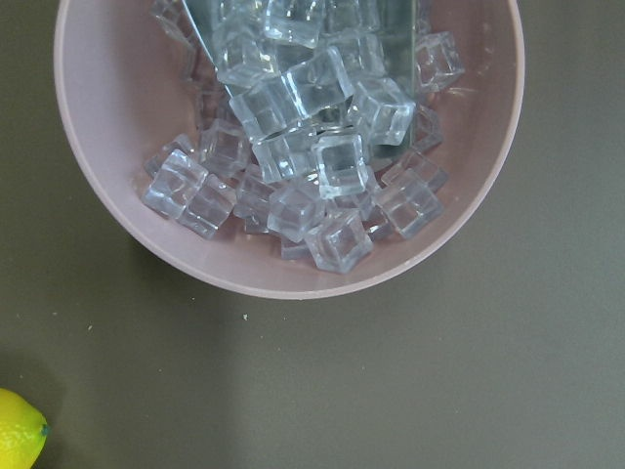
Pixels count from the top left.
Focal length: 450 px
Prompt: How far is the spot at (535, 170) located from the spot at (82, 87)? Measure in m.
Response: 0.269 metres

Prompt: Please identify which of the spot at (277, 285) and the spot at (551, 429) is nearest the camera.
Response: the spot at (277, 285)

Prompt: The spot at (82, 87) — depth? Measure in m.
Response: 0.198 metres

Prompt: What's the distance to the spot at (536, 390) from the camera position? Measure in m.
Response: 0.307 metres

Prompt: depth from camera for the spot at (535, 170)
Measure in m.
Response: 0.299 metres

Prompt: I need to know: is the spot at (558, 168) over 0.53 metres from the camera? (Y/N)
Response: N

